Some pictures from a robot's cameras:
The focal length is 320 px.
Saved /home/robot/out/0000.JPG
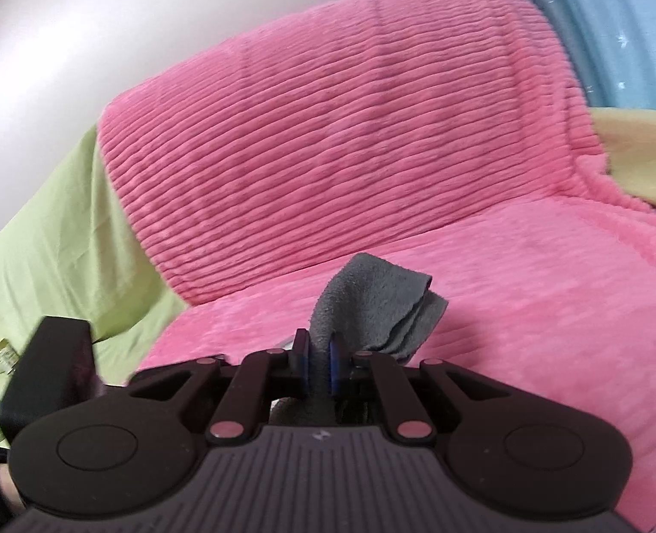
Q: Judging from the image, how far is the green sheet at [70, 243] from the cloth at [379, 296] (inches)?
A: Best guess: 29.3 in.
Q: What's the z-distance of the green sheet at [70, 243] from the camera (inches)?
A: The depth is 22.5 in.
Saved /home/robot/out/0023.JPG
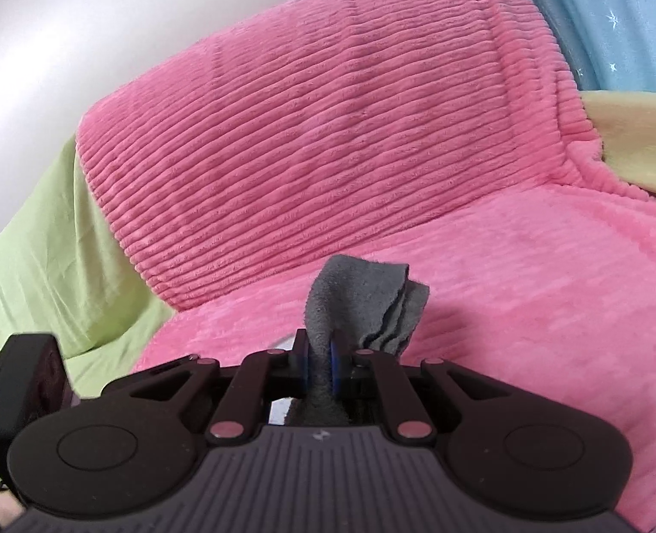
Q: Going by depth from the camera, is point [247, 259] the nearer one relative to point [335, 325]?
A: no
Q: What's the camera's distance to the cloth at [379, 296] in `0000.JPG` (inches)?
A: Somewhere near 6.5 in.
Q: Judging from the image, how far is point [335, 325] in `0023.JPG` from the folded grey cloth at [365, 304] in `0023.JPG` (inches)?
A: approx 1.1 in
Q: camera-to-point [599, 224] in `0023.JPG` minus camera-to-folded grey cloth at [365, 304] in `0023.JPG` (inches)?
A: By about 4.1 in.
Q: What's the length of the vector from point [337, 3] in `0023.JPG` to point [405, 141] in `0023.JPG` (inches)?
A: About 10.0 in apart.
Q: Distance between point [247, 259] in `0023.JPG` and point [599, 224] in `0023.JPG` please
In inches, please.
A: It's about 19.8 in.
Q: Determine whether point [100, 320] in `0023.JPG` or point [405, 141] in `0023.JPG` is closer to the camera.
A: Should be point [405, 141] in `0023.JPG`.
